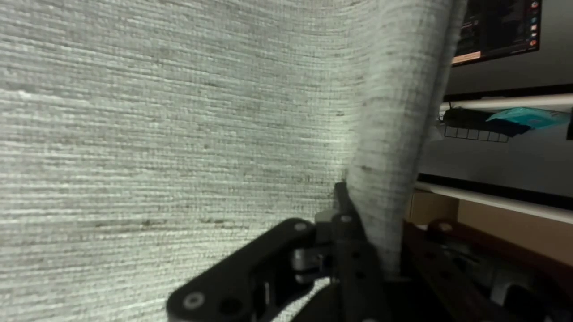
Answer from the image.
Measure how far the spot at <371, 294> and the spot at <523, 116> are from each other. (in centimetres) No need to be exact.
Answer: 142 centimetres.
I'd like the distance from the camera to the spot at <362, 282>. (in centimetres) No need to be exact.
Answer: 9 centimetres.
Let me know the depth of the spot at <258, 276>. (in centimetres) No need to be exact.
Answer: 10 centimetres.
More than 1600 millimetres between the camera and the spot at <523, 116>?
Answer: No.
